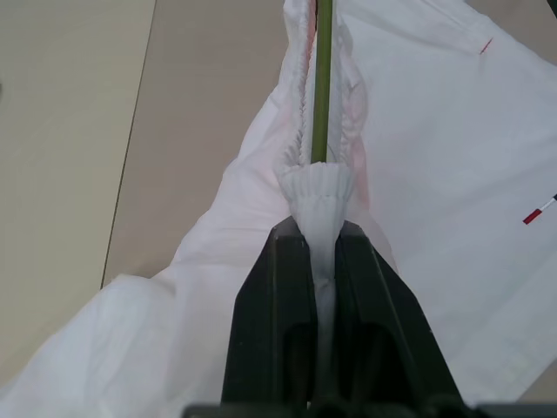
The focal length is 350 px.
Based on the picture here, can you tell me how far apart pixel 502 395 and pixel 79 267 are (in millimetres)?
320

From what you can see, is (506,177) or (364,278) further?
(506,177)

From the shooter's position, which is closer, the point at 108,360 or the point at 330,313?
the point at 330,313

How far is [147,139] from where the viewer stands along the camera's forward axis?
33.1cm

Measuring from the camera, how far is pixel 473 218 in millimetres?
228

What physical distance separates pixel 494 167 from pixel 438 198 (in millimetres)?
46

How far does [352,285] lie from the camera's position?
0.06 m

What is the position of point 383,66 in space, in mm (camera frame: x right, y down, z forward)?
(88, -120, 282)

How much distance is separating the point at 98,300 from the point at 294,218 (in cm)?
23.8

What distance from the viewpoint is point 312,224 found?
0.07 m

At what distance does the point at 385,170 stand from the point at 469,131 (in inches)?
2.71

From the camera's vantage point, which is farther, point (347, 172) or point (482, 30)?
point (482, 30)

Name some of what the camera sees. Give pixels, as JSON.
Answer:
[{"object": "wire", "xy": [323, 79]}]

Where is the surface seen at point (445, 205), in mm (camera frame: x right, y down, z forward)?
(115, -3, 234)

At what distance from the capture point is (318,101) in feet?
0.29

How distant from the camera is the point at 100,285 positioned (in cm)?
28.2

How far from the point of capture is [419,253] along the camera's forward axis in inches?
8.88

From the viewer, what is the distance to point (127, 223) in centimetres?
29.7
